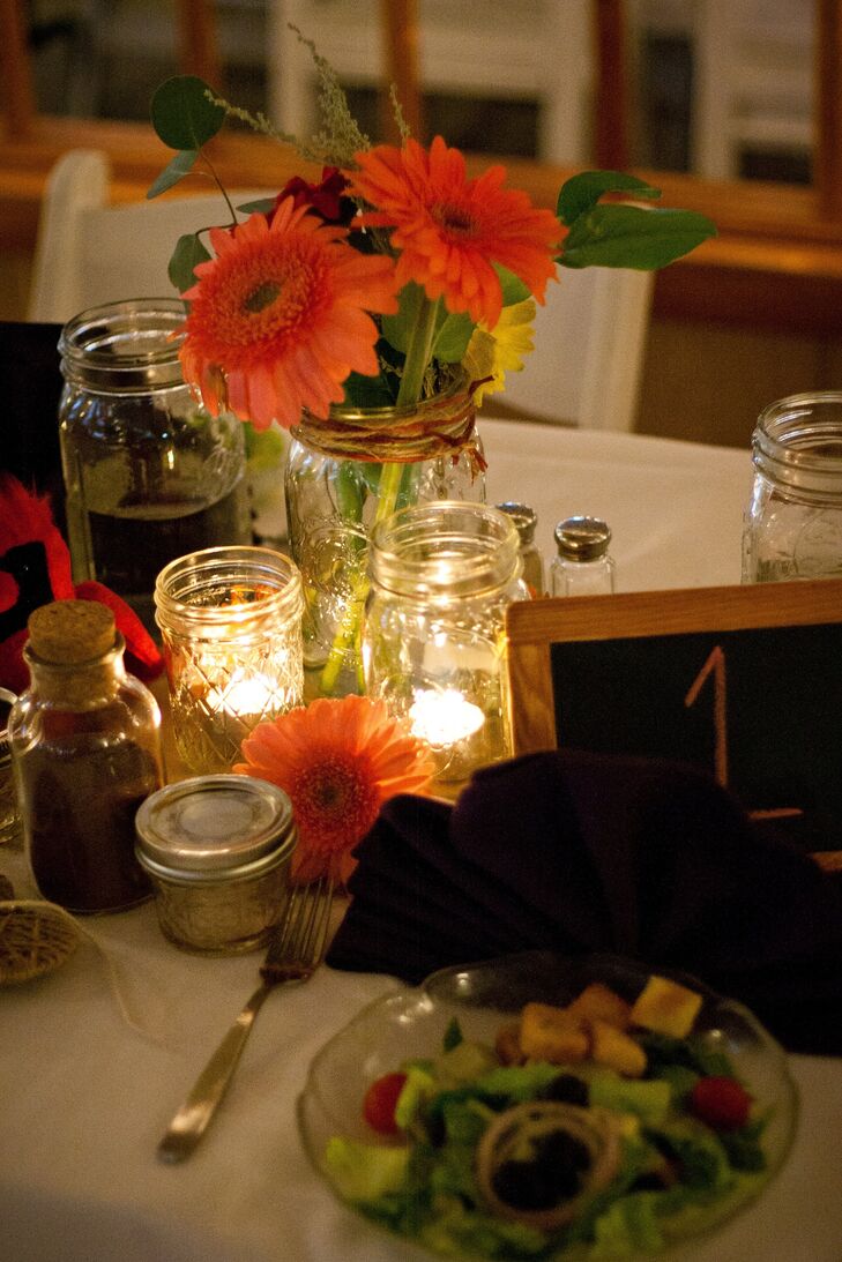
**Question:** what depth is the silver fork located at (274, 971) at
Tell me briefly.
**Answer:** The depth of the silver fork located at (274, 971) is 0.933 meters.

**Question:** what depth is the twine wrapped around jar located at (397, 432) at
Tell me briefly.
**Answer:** The depth of the twine wrapped around jar located at (397, 432) is 0.977 meters.

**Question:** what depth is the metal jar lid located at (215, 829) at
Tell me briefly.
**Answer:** The depth of the metal jar lid located at (215, 829) is 0.932 meters.

